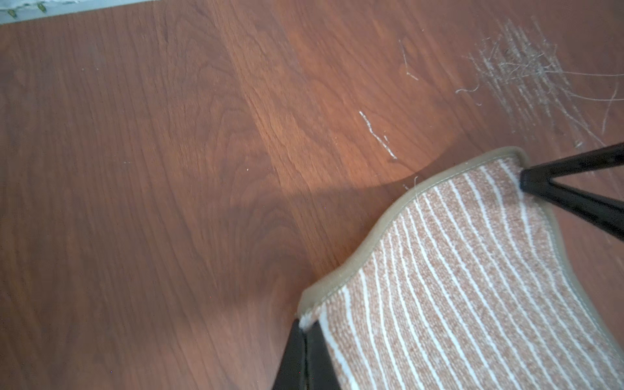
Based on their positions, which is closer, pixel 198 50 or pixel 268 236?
pixel 268 236

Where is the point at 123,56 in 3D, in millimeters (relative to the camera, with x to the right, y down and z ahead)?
(-153, -110, 180)

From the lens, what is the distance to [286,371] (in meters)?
0.065

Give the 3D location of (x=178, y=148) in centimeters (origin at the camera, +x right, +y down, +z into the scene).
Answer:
(-10.0, -3.6, 16.8)

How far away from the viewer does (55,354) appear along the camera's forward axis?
13.1 centimetres

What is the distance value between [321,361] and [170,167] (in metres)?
0.160

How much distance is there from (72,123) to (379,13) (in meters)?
0.285

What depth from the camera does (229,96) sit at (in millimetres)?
183

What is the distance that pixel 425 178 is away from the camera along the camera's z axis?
0.188 metres

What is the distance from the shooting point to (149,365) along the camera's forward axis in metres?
0.136

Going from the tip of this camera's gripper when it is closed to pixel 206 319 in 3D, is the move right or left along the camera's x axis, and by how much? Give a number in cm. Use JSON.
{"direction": "left", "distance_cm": 6.8}

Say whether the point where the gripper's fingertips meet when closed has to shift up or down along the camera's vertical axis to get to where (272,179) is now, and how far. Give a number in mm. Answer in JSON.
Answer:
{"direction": "up", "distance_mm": 64}

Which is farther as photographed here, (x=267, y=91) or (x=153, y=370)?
(x=267, y=91)

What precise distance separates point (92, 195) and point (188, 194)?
64 mm

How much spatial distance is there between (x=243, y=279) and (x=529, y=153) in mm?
279

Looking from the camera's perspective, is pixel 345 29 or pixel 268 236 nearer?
pixel 268 236

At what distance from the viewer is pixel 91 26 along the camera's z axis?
0.183m

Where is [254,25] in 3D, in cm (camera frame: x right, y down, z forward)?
(-5.0, -15.0, 20.2)

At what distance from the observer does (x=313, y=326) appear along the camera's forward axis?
0.085 metres

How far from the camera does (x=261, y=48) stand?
0.197 m

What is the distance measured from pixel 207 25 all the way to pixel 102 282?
209mm

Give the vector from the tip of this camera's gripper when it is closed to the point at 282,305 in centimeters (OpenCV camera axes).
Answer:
(-1.8, 2.0, 5.7)

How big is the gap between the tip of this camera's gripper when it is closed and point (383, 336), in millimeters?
77

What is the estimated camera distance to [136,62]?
0.180 metres

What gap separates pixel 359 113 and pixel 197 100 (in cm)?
13.7
